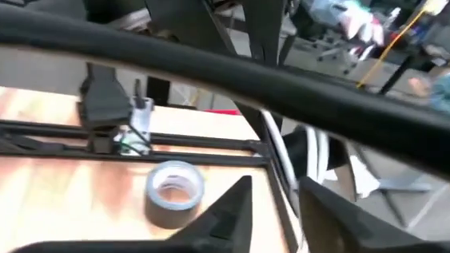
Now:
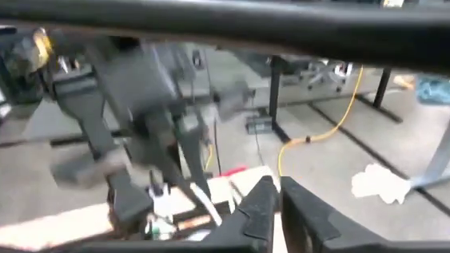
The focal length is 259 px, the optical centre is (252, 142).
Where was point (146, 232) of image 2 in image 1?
[115, 141]
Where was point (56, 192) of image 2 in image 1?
[22, 70]
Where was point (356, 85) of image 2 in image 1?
[368, 73]
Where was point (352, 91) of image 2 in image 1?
[360, 78]
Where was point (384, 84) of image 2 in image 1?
[394, 82]
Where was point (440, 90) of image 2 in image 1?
[449, 106]
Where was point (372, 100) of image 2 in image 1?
[373, 94]
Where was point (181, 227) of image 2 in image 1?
[155, 148]
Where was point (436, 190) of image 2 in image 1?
[398, 196]
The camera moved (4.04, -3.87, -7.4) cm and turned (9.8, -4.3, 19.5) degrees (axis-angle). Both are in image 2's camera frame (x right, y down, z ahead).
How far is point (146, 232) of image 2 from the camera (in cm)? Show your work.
Match in image 1: (115, 141)
Lens distortion: small
Corrected for the turn = (115, 141) rotated by (-9.8, 4.3, -19.5) degrees = (150, 227)
Disparity in y = 227 − 232 = -5 px, too small to triangulate
Depth by eye ≈ 60.7 cm
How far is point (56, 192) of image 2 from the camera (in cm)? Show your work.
Match in image 1: (22, 70)
Lens distortion: small
Corrected for the turn = (22, 70) rotated by (-9.8, 4.3, -19.5) degrees = (53, 189)
Disparity in x = 53 − 56 = -3 px, too small to triangulate
Depth by eye ≈ 176.0 cm
